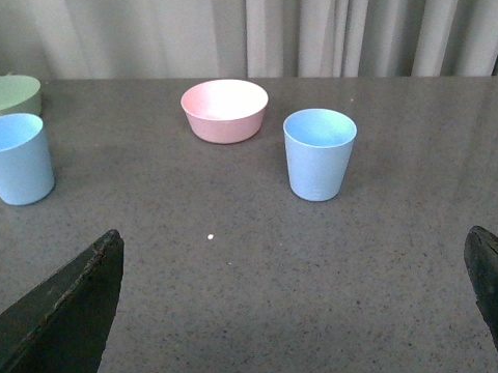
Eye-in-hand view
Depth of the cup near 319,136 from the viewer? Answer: The depth is 47.7 centimeters.
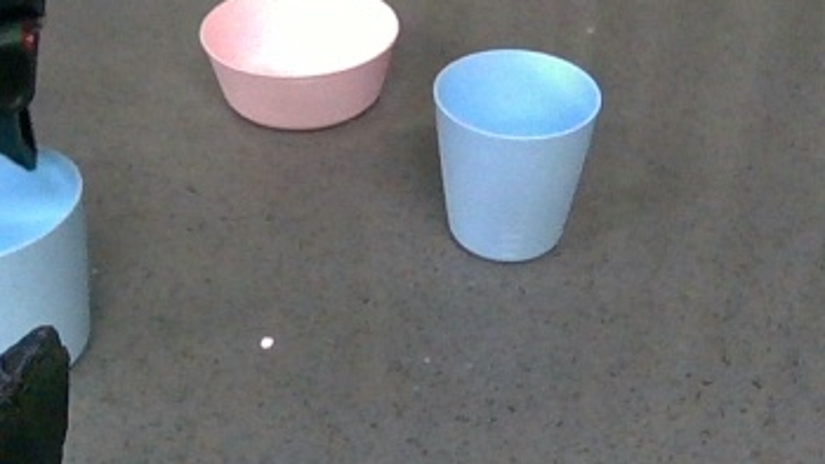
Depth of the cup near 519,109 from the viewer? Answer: The depth is 47.4 centimeters.
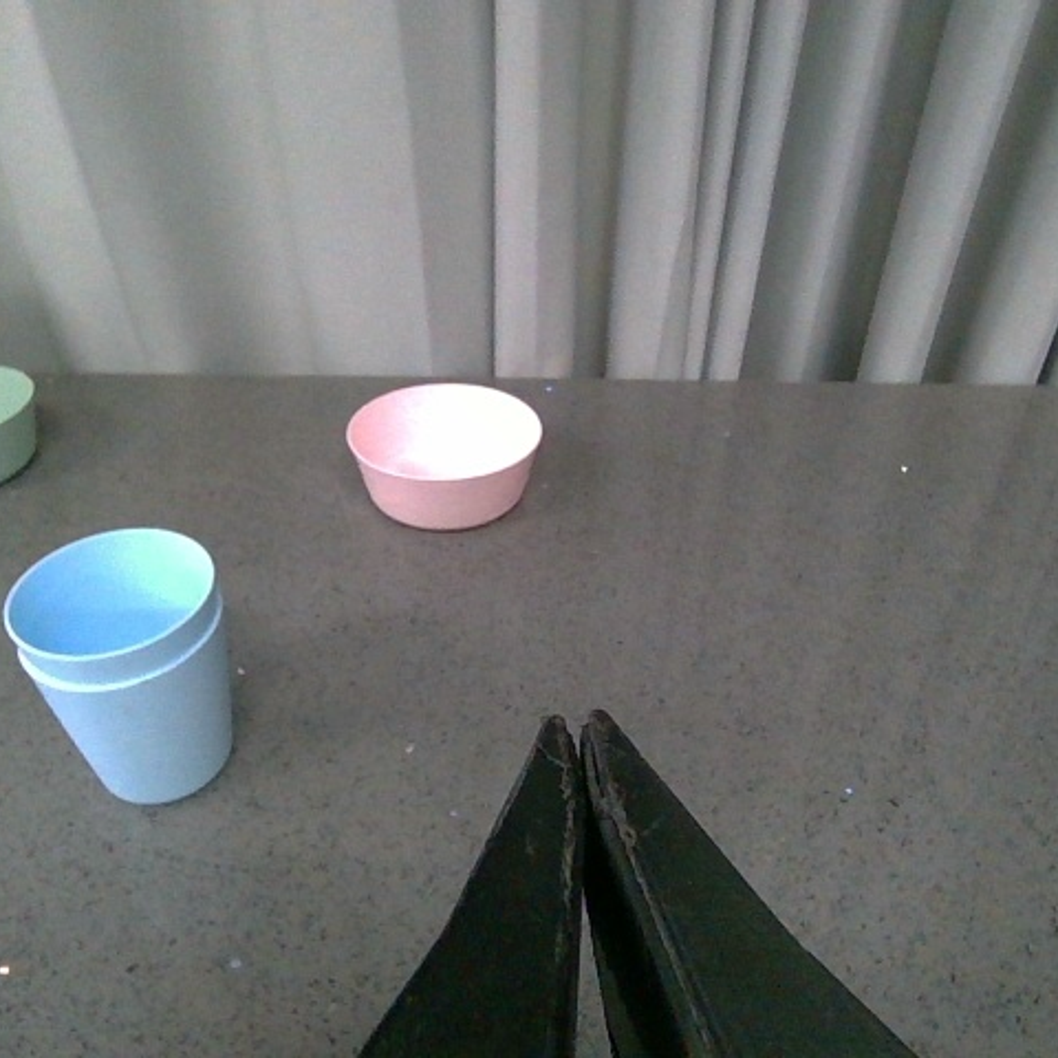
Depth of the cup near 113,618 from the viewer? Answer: The depth is 37.1 centimeters.
